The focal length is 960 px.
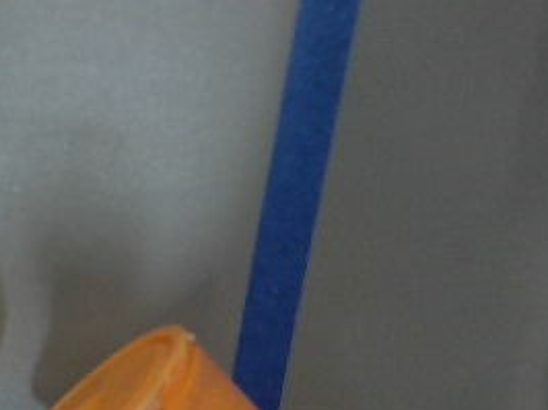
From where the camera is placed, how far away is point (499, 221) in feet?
0.585

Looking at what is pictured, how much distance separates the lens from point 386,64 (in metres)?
0.171

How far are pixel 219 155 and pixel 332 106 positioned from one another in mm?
22

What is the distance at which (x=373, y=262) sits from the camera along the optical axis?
0.178 meters

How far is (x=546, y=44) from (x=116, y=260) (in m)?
0.084

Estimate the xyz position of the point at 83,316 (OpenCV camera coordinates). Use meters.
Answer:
(-0.036, 0.021, 0.175)

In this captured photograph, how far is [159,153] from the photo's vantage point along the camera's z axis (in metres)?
0.170

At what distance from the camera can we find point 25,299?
0.174m

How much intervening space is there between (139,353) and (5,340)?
3.1 cm

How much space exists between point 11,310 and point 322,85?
70 millimetres

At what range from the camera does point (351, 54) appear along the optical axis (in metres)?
0.170

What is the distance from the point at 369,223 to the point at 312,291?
1.6 centimetres

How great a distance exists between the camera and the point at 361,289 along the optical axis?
17.9 centimetres

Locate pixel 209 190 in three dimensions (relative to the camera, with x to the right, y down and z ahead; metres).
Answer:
(-0.012, -0.003, 0.173)

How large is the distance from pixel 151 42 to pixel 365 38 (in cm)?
3.7

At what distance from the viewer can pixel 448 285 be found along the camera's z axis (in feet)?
0.591

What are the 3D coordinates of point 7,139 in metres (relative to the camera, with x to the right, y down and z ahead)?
(-0.047, -0.012, 0.168)

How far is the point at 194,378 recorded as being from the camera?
147 mm
